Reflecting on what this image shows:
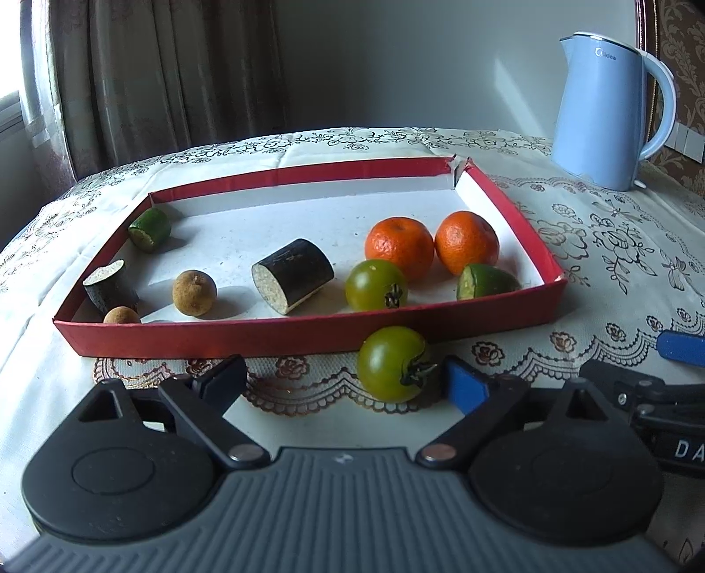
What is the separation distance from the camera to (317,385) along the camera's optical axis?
15.7 centimetres

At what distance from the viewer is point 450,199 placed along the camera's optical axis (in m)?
0.297

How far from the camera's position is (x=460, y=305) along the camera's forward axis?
148 millimetres

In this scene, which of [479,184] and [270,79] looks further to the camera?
[270,79]

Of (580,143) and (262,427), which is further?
(580,143)

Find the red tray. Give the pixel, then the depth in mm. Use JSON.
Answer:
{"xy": [309, 337], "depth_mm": 156}

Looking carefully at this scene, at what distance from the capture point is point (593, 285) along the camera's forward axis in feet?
0.652

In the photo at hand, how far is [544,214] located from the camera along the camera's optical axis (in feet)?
0.950

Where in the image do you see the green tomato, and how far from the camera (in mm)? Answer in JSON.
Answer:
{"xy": [392, 364], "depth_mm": 130}

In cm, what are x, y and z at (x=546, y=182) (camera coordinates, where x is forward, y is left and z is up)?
(34.5, -25.7, 12.2)

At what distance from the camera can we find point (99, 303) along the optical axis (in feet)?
0.579

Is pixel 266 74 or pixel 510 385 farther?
pixel 266 74

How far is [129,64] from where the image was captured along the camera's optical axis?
1.754 ft

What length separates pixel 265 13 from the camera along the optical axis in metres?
0.912

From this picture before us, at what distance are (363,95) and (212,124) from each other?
525 mm

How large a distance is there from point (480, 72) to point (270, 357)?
3.428ft

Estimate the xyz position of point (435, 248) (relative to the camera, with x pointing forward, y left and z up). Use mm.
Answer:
(207, -60, 20)

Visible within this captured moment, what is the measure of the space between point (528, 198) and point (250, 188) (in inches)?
11.66

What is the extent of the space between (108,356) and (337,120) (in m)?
1.156
